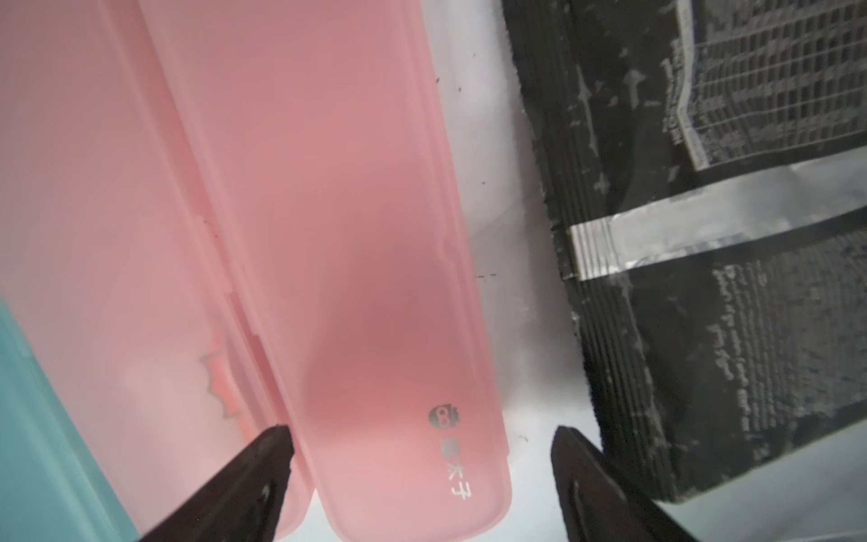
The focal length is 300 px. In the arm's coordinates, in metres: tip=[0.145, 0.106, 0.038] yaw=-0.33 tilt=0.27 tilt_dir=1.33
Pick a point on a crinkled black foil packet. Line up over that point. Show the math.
Crinkled black foil packet: at (726, 329)
Spot straight below the gripper: (428, 392)
Gap right in the picture ≈ 0.090 m
Gap up in the picture ≈ 0.035 m
Picture right, in the arm's axes = (cos(yaw), sin(yaw)) = (cos(-0.33), sin(-0.33)) = (0.946, -0.324)
Picture up, in the arm's axes = (-sin(yaw), cos(yaw)) = (0.324, 0.946)
Move = gap right × picture right + gap up × picture up = 0.090 × (0.946, -0.324) + 0.035 × (0.324, 0.946) = (0.096, 0.004) m
New position = tip + move = (0.145, 0.106) + (0.096, 0.004) = (0.241, 0.110) m
Distance to move = √(0.096² + 0.004²) = 0.096 m
Lined up already (within 0.02 m)? 0.096 ≥ 0.02, so no
